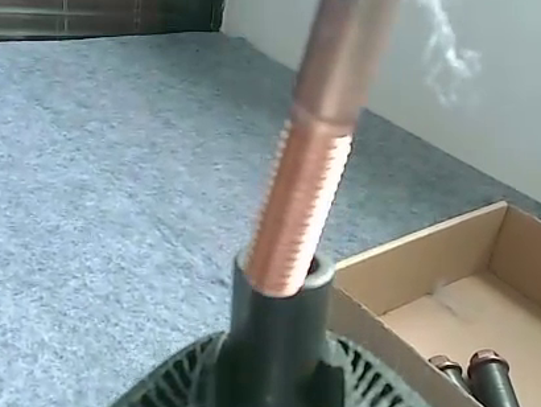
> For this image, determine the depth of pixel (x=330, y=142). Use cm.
8.9 cm
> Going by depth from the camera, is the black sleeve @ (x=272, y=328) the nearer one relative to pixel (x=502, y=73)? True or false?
true
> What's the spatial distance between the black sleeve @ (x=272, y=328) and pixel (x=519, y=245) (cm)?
30.1 cm
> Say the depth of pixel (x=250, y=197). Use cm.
42.9 cm
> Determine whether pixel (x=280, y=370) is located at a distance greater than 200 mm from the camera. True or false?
false
